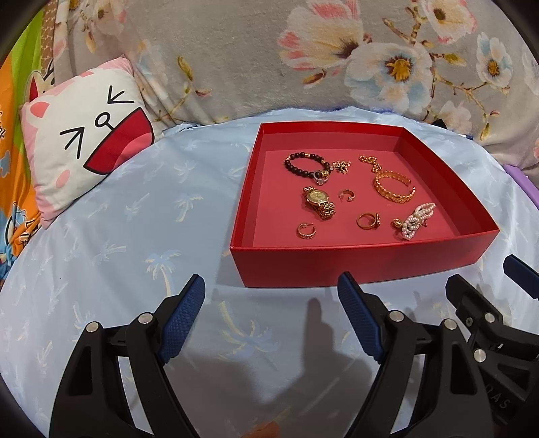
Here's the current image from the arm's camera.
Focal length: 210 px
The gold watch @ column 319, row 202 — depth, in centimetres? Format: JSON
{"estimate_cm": 20}
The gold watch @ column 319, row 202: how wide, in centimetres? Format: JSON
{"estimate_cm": 2}
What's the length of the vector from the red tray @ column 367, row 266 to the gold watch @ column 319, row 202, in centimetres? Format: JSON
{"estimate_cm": 9}
